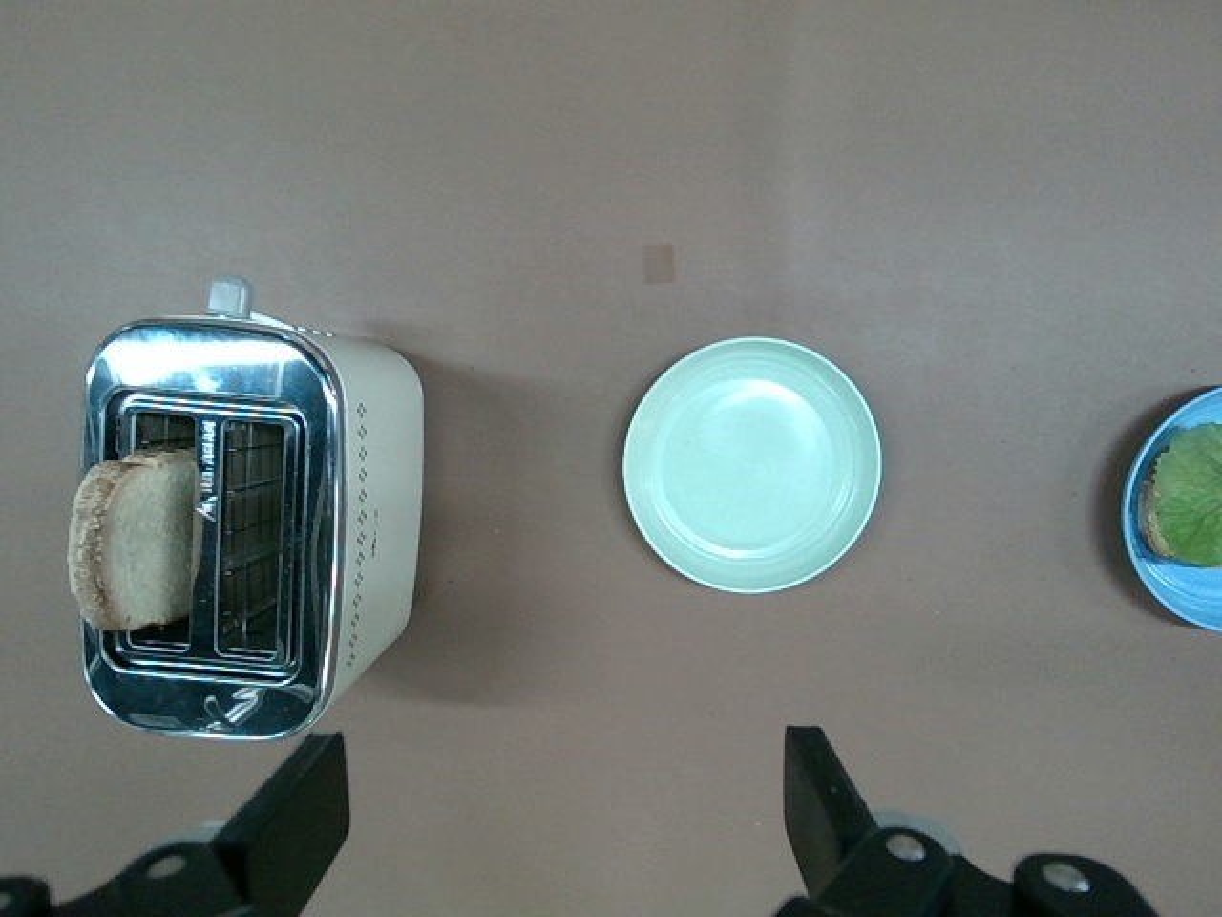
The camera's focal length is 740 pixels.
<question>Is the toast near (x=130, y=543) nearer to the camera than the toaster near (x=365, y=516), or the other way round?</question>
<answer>The toast.</answer>
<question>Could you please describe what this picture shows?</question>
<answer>A toaster with bread in one slot, an empty pale green plate and a partly visible blue plate with a green leaf on bread sit on a brownish surface, with dark gripper fingers at the bottom.</answer>
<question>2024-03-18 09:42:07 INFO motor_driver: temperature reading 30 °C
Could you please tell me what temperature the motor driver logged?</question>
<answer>30 °C</answer>
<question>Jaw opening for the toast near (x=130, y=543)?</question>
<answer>About 7.0 centimetres.</answer>
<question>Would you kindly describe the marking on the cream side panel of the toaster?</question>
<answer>It has a line of small dark diamond shapes running along it.</answer>
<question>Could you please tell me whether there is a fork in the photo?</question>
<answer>No, there is no fork in view.</answer>
